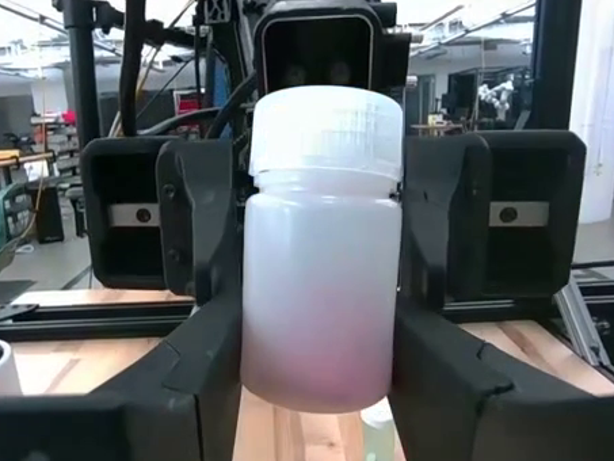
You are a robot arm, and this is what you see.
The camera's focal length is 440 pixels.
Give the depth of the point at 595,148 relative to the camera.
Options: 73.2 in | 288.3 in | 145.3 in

145.3 in

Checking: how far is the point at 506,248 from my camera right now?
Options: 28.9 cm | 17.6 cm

17.6 cm

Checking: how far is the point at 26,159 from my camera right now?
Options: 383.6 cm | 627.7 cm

383.6 cm

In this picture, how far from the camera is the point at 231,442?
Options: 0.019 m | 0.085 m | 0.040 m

0.085 m

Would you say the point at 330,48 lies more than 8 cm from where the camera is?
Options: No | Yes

Yes

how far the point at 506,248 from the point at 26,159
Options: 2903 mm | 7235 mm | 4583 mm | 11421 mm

4583 mm

